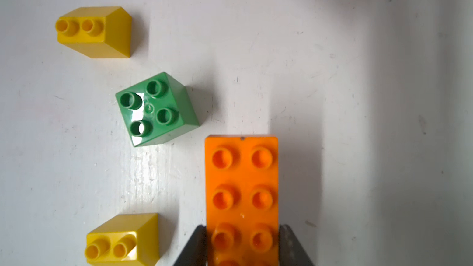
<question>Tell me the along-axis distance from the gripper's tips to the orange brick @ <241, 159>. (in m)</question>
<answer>0.006 m from the fingertips.</answer>
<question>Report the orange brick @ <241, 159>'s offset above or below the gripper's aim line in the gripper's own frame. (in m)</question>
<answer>For the arm to point straight at the orange brick @ <241, 159>, its up/down shift in the end effector's frame is 0.036 m up.</answer>
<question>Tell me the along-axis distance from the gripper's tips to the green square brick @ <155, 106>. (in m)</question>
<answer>0.045 m from the fingertips.</answer>
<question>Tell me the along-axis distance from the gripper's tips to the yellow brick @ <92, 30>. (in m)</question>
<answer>0.074 m from the fingertips.</answer>
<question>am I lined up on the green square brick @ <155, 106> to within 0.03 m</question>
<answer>No</answer>
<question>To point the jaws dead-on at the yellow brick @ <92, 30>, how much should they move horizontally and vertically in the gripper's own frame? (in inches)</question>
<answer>The in-plane displacement from the gripper axis to the yellow brick @ <92, 30> amounts to 3.7 in to the left and 3.0 in up.</answer>
